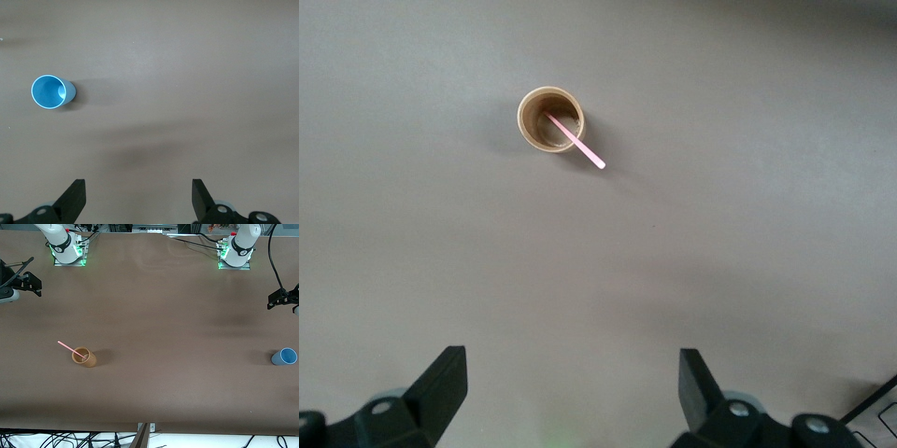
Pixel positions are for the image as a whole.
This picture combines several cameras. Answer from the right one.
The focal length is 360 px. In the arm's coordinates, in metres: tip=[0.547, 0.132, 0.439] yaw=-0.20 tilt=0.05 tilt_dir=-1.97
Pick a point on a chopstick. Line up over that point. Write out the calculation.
Chopstick: at (580, 146)
Going straight down, the gripper lands at: (593, 218)
Offset right in the picture ≈ -0.012 m
Offset up in the picture ≈ 0.110 m
Picture right, in the arm's axes = (cos(yaw), sin(yaw)) = (cos(-0.20), sin(-0.20)) = (0.980, -0.199)
Picture up, in the arm's axes = (-sin(yaw), cos(yaw)) = (0.199, 0.980)
Move = offset right * picture right + offset up * picture up = -0.012 * (0.980, -0.199) + 0.110 * (0.199, 0.980) = (0.010, 0.110) m
New position = tip + move = (0.547, 0.132) + (0.010, 0.110) = (0.557, 0.242) m
Distance to move = sqrt(0.010^2 + 0.110^2) = 0.110 m
Already lined up (within 0.02 m)? 0.110 >= 0.02, so no
